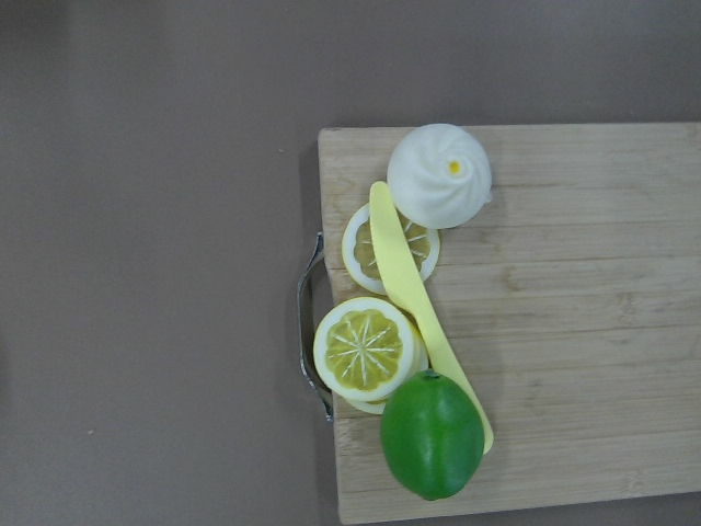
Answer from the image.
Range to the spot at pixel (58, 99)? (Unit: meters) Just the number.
0.311

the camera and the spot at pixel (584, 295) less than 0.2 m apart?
no

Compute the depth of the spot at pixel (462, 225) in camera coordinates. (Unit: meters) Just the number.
0.316

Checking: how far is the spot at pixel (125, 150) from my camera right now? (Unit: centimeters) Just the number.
31.4

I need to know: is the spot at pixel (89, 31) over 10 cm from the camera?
yes

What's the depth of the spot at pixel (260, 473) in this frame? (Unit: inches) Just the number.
12.4

